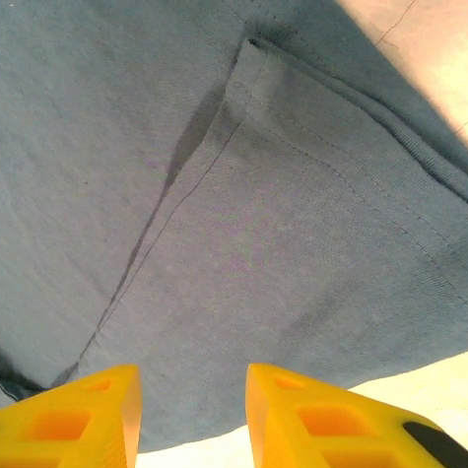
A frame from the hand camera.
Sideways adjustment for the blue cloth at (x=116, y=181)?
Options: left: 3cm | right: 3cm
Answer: left: 3cm
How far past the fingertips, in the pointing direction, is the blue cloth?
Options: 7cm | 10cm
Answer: 10cm
